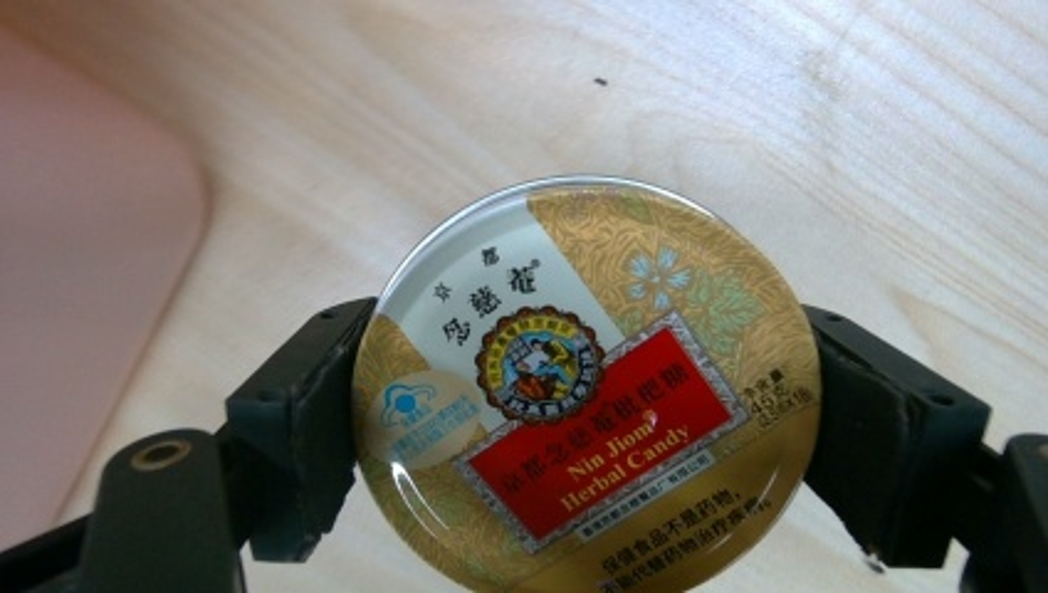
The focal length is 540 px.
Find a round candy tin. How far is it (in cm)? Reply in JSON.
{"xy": [587, 376], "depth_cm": 7.3}
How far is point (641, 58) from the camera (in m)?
0.132
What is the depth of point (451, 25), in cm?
13.2
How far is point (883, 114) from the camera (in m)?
0.132
